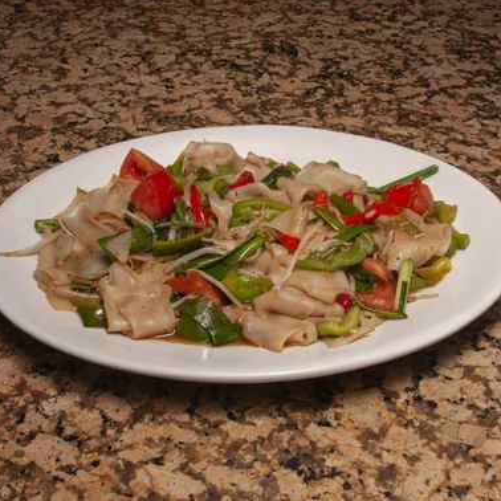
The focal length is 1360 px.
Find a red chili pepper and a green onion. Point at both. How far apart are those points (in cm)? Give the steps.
Red chili pepper: pixel (371, 214), depth ≈ 83.0 cm
Green onion: pixel (407, 179), depth ≈ 90.5 cm
Gap across the image ≈ 3.8 cm
Depth gap = 90.5 - 83.0 = 7.5 cm
Total distance = √(gap across the image² + depth gap²) = √(3.8² + 7.5²) = 8.4 cm
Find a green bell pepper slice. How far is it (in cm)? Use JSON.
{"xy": [341, 257], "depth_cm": 79.8}
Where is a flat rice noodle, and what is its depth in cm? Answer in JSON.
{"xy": [294, 304], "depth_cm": 76.9}
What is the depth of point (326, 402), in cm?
76.4
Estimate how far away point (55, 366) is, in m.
0.793
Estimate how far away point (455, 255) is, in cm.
82.4
